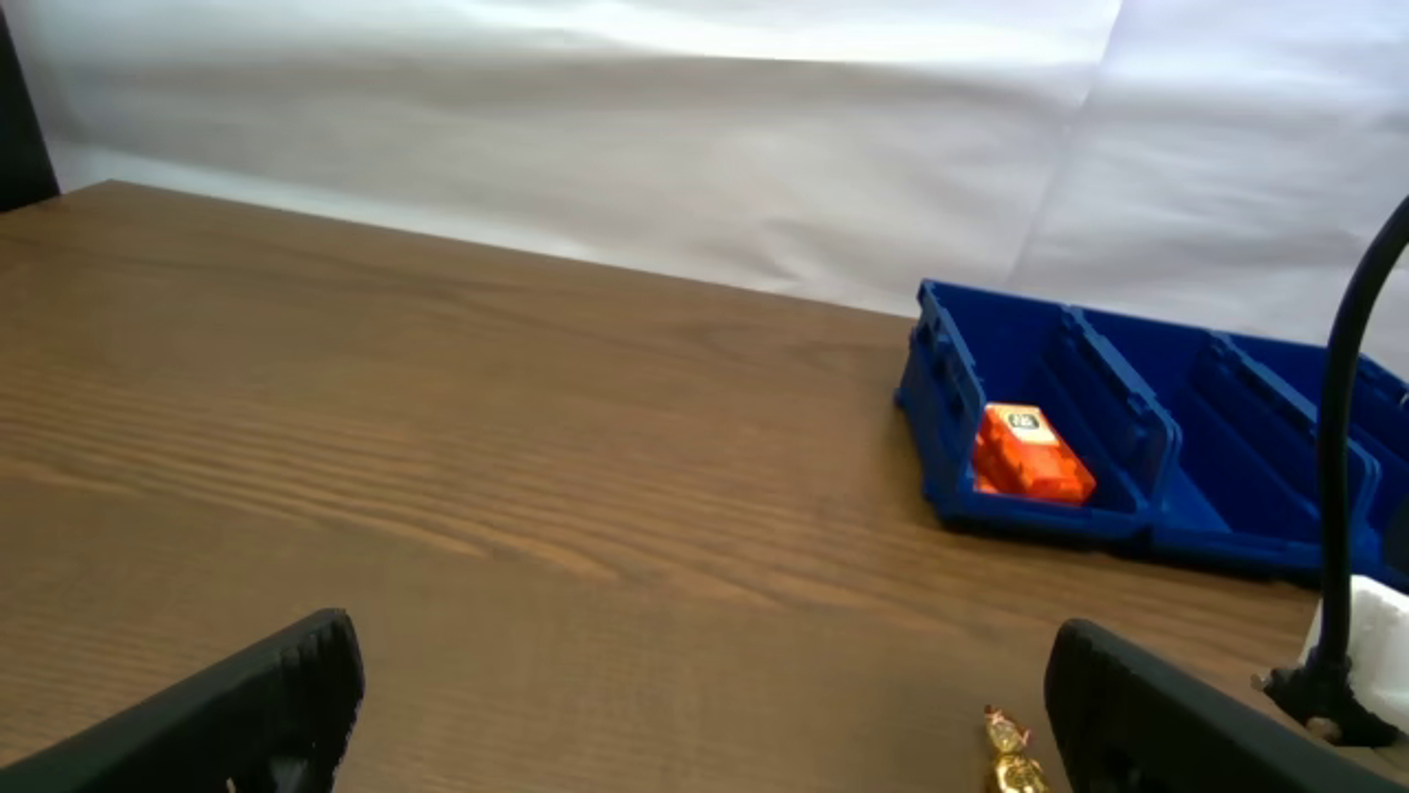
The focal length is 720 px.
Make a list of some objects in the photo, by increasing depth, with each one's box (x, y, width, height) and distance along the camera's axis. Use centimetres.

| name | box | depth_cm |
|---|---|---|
| orange packet | [973, 403, 123, 101] | 37.7 |
| blue plastic bin | [1235, 337, 174, 253] | 43.7 |
| blue plastic bin | [896, 280, 489, 293] | 45.5 |

